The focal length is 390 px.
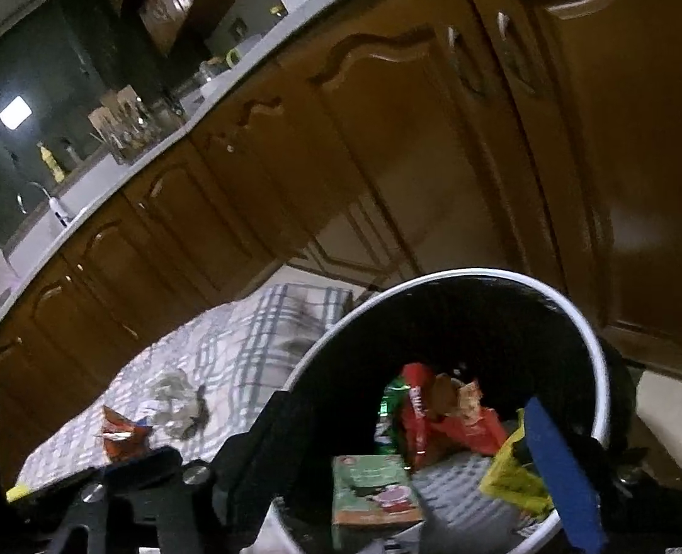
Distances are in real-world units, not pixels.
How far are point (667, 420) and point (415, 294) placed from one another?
1.848 ft

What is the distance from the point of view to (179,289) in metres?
1.54

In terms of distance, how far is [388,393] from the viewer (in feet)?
0.89

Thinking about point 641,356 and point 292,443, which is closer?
point 292,443

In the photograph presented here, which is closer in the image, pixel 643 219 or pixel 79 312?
pixel 643 219

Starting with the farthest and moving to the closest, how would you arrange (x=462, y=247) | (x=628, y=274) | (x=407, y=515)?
1. (x=462, y=247)
2. (x=628, y=274)
3. (x=407, y=515)

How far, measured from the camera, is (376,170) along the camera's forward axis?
2.413 ft

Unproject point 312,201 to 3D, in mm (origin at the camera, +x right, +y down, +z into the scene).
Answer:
(-82, -205, 1049)

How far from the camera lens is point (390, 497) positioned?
0.19 m

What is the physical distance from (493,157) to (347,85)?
0.28 meters

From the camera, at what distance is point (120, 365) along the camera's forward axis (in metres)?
1.43

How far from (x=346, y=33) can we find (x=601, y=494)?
62.4cm

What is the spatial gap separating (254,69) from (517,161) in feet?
2.02

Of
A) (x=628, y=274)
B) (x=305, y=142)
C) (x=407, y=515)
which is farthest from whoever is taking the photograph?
(x=305, y=142)

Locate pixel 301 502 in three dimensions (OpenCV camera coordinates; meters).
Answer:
(-0.028, 0.132, 0.202)

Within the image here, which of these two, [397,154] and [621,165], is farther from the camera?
[397,154]

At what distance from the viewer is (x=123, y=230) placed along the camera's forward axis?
4.532 ft

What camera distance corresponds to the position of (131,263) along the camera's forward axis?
141.9 cm

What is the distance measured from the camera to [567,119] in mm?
370

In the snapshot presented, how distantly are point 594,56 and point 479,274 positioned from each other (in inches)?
11.38

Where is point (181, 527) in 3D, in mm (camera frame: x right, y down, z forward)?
(-34, 48, 60)

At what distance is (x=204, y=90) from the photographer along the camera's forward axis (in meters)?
1.55

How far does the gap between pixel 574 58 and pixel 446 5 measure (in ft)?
0.54
